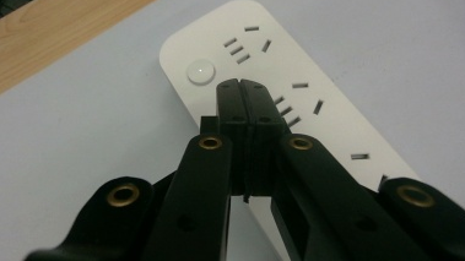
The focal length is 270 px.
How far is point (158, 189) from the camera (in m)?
0.069
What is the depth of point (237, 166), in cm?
8.6
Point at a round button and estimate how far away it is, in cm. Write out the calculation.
Location: (200, 69)
Endpoints: (187, 72), (214, 72)
Apparent span = 214 - 187 = 27 px
Actual span: about 1.5 cm
Distance = focal length * actual span / apparent span = 270 * 1.5 / 27 = 15.0 cm
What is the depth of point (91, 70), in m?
0.192
